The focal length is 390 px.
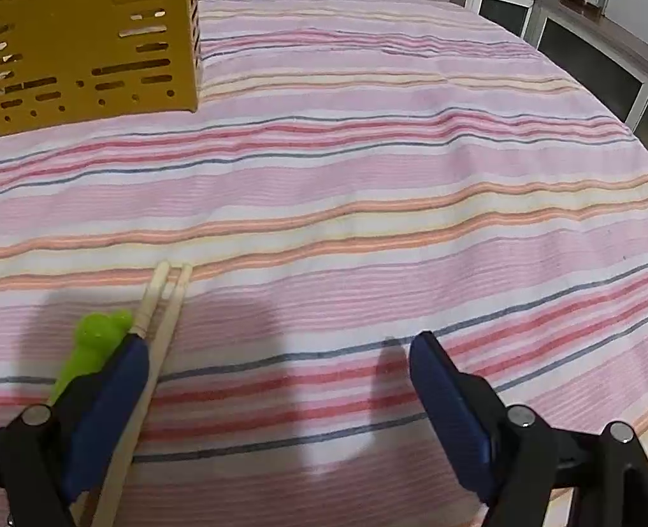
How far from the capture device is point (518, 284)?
0.154m

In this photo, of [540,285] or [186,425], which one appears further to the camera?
[540,285]

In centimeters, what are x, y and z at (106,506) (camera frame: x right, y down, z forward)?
(-6.1, 7.5, 8.7)

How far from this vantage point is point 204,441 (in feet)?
0.352

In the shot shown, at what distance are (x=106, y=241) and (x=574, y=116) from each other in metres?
0.338

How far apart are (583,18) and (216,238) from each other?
4.598ft

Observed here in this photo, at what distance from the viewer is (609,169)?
0.220 metres

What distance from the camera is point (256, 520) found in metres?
0.094

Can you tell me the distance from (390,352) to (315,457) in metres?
0.045

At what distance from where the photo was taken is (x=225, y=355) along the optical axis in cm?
12.6

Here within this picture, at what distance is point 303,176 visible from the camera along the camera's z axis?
18.4cm

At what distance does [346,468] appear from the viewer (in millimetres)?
108

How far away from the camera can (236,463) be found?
0.105 metres

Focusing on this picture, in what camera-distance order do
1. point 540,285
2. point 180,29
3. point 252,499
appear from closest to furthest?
point 252,499
point 540,285
point 180,29

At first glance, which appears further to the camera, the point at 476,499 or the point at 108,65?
the point at 108,65

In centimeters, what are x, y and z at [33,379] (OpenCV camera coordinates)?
(-10.1, 4.4, 10.7)

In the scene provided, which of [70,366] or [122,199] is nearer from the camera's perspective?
[70,366]

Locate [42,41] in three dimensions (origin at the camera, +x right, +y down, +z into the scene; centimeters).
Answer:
(-16.0, -12.7, 15.6)

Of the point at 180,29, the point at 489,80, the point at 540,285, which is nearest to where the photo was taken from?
the point at 540,285

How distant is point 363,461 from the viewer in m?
0.110

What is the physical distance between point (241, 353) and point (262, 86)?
181mm

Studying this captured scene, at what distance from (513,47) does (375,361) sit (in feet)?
1.271

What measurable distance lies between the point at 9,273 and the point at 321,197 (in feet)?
0.478
